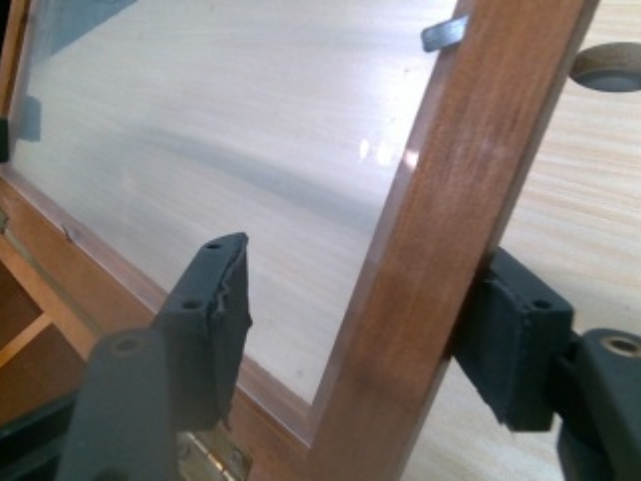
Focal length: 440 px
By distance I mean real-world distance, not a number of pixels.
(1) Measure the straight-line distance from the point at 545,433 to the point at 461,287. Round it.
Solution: 10 cm
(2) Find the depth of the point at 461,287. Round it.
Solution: 7 cm
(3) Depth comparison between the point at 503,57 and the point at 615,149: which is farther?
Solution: The point at 615,149
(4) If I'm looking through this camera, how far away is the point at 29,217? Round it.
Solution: 20 cm
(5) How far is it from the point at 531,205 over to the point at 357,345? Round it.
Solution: 15 cm
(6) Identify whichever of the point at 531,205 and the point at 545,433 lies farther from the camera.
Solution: The point at 531,205
